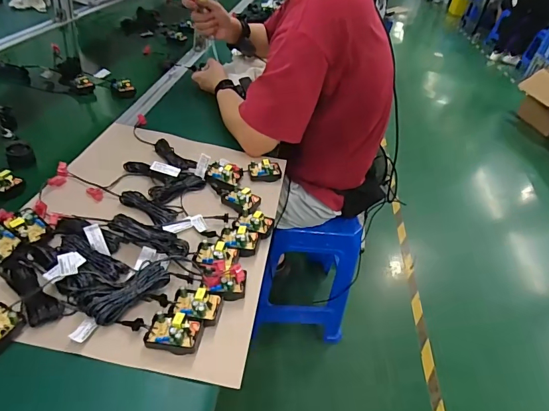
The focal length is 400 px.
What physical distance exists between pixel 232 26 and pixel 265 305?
820 millimetres

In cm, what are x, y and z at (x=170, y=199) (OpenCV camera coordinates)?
(-16.9, -0.9, 64.9)

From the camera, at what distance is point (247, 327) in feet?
1.581

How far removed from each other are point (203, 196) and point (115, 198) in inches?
5.54

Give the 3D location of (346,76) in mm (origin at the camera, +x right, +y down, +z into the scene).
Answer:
(147, -262, 808)

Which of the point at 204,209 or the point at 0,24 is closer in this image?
the point at 204,209

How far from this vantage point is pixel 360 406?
4.547 ft

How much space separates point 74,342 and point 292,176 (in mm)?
682

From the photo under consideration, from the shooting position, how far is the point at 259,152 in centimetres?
82.2

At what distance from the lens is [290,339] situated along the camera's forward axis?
4.721 ft

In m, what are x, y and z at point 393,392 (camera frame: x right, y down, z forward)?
(0.413, 0.649, 1.382)

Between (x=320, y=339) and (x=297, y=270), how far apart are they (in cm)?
35.4

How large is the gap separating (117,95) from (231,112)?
0.324 meters

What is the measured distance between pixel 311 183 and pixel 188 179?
0.408 metres

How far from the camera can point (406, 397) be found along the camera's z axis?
1.350 metres

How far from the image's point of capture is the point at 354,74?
807 mm

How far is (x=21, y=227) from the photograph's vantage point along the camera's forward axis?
519mm

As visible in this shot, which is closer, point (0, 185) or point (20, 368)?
point (20, 368)

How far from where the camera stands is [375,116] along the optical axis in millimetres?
923

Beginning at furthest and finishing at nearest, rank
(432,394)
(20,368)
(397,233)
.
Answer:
1. (397,233)
2. (432,394)
3. (20,368)

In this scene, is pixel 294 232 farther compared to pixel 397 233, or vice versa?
pixel 397 233

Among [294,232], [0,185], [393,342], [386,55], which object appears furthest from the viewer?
[393,342]

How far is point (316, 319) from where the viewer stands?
1316 millimetres
